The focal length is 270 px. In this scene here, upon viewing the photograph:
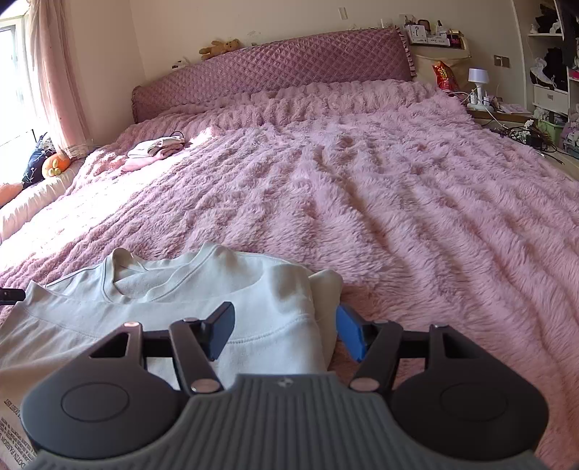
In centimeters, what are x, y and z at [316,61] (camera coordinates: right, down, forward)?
(18.9, -111.8, 138.7)

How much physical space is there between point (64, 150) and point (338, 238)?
1674mm

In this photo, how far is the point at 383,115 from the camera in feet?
3.018

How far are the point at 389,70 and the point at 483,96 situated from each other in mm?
658

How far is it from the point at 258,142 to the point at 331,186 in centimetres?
62.8

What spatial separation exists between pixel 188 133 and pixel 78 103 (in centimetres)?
83.0

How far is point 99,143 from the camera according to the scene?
1.394 metres

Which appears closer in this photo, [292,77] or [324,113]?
[324,113]

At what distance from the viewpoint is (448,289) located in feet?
0.645

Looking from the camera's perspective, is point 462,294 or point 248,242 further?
point 248,242

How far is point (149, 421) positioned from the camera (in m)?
0.041

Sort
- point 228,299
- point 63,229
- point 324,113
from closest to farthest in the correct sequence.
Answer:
1. point 228,299
2. point 63,229
3. point 324,113

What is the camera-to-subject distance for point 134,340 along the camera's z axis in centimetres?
7.3

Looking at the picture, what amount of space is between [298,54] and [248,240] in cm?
159.5

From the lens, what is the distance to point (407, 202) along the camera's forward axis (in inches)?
13.16

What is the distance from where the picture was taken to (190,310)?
236 mm

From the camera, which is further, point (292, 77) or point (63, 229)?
point (292, 77)

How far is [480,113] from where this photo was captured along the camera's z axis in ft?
2.690

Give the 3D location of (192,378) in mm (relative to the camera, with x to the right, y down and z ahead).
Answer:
(-23, 34, 59)

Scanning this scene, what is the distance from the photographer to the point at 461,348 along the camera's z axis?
0.068 meters

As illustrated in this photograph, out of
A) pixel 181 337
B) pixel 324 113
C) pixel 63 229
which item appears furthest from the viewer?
pixel 324 113

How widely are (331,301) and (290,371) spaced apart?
6.3 centimetres

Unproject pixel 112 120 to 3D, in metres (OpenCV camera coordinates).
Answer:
(-1.248, -0.883, 1.507)
